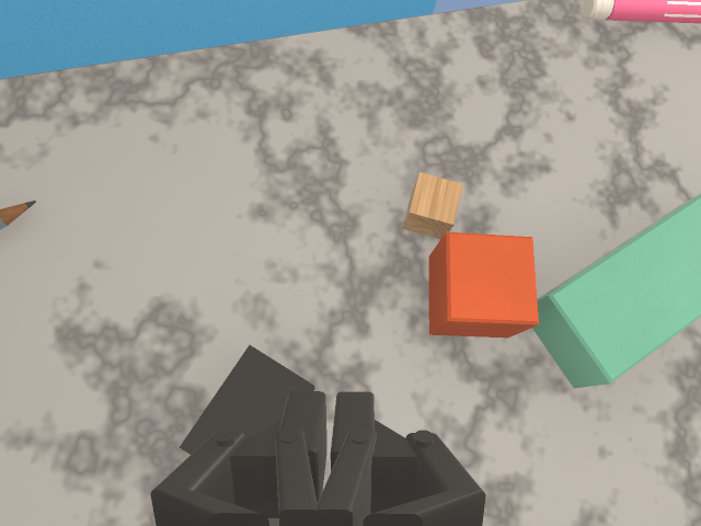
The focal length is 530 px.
> Less than 10cm from the camera: is that where the block located at [246, 399] is? True or false?
False
> the depth at the marker located at [675, 11]? Reply in plain English.
The photo places the marker located at [675, 11] at a depth of 26.4cm.
> How far is the cube located at [482, 285] from me, looking through this camera? Reply in plain English.
The cube located at [482, 285] lies at roughly 19.0cm from the camera.
> Depth estimate for pixel [482, 152], please. Reply in plain English.
Pixel [482, 152] lies at roughly 24.4cm from the camera.
